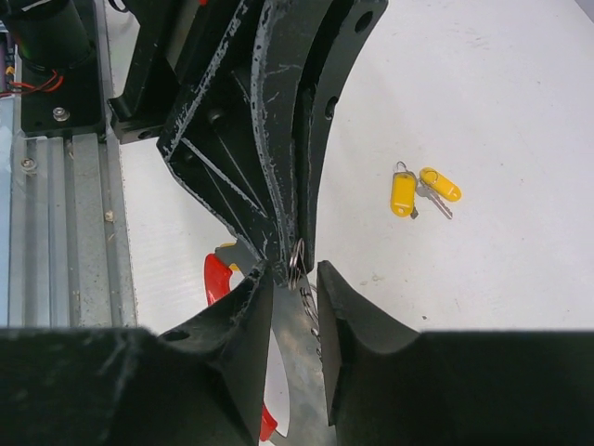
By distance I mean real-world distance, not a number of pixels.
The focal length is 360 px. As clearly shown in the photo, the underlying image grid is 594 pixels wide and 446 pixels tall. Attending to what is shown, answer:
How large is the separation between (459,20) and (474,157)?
241 millimetres

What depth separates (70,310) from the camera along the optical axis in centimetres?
27.7

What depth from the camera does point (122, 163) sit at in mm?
334

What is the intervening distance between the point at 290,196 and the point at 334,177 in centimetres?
22.6

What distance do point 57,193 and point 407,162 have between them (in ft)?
1.11

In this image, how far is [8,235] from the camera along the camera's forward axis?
0.962ft

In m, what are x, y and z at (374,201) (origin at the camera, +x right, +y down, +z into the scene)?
(0.075, -0.024, 0.358)

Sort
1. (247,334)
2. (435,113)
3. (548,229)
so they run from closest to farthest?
1. (247,334)
2. (548,229)
3. (435,113)

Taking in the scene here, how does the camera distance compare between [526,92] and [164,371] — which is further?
[526,92]

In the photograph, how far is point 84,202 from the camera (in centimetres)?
31.5

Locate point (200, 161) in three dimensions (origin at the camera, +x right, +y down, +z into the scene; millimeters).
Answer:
(-45, -29, 164)

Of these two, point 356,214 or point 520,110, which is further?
point 520,110

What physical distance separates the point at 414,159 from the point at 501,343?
380mm

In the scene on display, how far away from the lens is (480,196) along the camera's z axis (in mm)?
381

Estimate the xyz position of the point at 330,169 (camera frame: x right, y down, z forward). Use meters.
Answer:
(0.033, -0.057, 0.366)

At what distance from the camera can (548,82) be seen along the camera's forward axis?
0.48m

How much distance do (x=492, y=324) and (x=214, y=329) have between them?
318 millimetres

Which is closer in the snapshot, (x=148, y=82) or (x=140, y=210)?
(x=148, y=82)

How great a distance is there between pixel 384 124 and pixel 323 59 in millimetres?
300

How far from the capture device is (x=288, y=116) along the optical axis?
0.411 feet

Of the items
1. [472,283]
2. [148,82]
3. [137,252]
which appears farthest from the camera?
[472,283]

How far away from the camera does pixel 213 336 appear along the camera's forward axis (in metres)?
0.07

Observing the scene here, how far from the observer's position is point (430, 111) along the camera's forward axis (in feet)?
1.38
